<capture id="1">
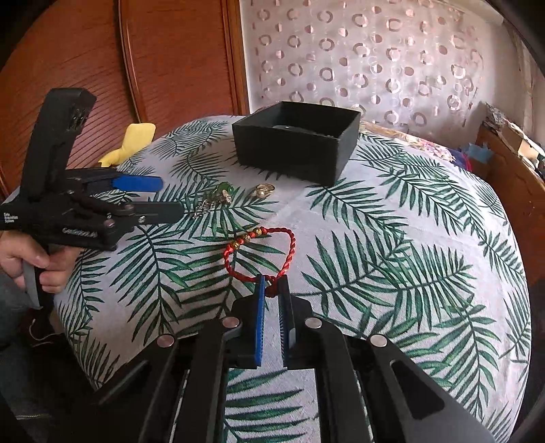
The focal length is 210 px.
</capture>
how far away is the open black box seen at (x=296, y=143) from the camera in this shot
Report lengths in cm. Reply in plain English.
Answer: The camera is 19.8 centimeters from the open black box seen at (x=296, y=143).
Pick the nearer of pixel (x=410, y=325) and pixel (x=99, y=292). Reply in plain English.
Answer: Pixel (x=410, y=325).
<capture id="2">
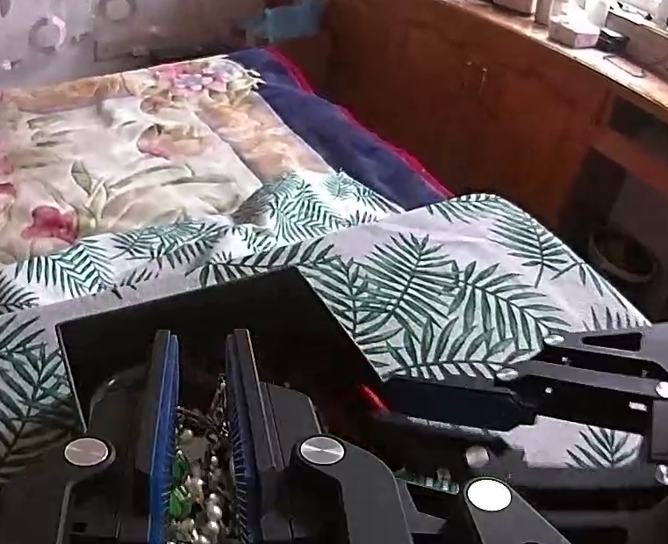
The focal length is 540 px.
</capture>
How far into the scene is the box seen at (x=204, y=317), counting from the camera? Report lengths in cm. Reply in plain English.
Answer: It's roughly 26.6 centimeters from the lens.
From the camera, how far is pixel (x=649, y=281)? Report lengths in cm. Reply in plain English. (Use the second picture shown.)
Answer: Looks like 147.4 centimeters.
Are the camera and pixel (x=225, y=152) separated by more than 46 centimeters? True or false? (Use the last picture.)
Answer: True
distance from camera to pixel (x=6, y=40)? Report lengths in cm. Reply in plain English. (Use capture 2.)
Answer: About 154.1 centimeters from the camera.
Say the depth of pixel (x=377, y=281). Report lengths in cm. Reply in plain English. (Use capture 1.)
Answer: Approximately 13.6 centimeters.
